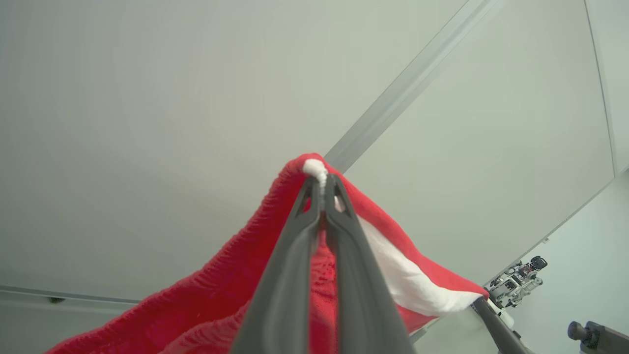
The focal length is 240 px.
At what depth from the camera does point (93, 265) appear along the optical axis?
1.490ft

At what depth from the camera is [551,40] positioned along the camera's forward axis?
462 millimetres

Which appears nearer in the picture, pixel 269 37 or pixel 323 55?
pixel 269 37

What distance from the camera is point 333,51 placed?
1.274 feet

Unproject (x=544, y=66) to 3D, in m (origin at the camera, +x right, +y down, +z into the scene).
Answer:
(0.493, -0.220, 0.491)

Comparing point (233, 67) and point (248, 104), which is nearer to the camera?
point (233, 67)

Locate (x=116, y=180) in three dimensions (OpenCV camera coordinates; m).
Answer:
(-0.322, 0.020, 0.382)

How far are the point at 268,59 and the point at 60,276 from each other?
577mm

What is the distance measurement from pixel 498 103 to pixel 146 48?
0.68m

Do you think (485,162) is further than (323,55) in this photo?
Yes

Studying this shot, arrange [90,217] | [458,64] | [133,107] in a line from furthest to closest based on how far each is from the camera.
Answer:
[458,64]
[90,217]
[133,107]

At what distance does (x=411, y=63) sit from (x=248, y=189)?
0.40 meters

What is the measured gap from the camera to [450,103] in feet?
1.67

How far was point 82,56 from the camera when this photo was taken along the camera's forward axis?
28.2cm

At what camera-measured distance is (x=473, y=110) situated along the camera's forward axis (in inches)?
21.18

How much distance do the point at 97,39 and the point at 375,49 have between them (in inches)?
15.55

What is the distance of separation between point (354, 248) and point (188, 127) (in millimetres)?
383

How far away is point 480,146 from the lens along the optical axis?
23.51 inches

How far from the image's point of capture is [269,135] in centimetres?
43.5

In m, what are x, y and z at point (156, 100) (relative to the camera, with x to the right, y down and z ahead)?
(-0.228, -0.098, 0.340)

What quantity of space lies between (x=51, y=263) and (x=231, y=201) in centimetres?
34.6

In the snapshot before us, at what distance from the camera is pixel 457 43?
442mm

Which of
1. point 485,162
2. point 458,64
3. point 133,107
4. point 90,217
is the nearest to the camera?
point 133,107
